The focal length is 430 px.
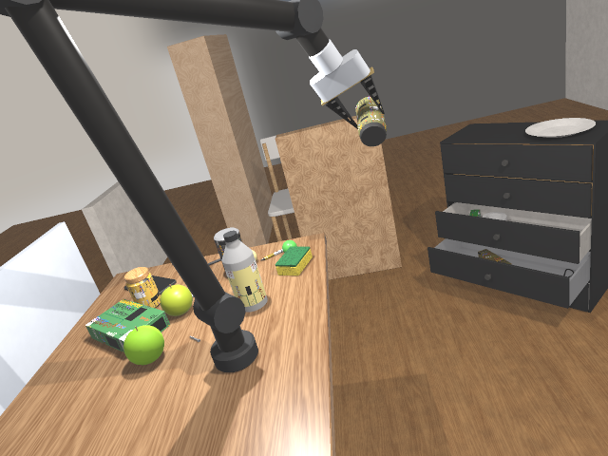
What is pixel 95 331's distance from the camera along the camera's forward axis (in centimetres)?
96.0

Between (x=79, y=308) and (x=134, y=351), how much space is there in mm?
540

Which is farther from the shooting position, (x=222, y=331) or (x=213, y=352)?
(x=213, y=352)

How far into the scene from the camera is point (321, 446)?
60.6cm

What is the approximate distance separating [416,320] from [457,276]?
11.62 inches

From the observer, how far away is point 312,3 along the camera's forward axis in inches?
31.61

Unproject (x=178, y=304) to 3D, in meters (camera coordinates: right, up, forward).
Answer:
(-0.286, -0.174, 0.969)

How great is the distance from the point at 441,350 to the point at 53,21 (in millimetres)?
1921

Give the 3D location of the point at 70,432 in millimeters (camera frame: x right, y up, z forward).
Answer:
(-407, -358, 734)

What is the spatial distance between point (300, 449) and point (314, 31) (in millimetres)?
711

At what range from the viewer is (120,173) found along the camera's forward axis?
606 millimetres

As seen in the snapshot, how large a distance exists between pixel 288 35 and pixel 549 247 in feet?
5.061

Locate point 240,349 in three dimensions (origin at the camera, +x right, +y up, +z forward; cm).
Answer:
(-11.6, -22.1, 78.4)

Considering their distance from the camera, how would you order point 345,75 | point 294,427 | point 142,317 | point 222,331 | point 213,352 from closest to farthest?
point 294,427 → point 222,331 → point 213,352 → point 345,75 → point 142,317

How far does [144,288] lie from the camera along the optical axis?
1.030m

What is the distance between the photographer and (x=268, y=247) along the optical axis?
1231mm

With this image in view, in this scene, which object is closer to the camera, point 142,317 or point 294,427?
point 294,427

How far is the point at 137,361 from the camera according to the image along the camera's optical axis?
831mm

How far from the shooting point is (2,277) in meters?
0.994

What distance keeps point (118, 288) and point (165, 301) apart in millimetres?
330

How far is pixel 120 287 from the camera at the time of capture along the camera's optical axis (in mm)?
1218

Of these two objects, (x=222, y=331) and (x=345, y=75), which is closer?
(x=222, y=331)

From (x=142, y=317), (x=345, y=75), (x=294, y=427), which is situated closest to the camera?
(x=294, y=427)
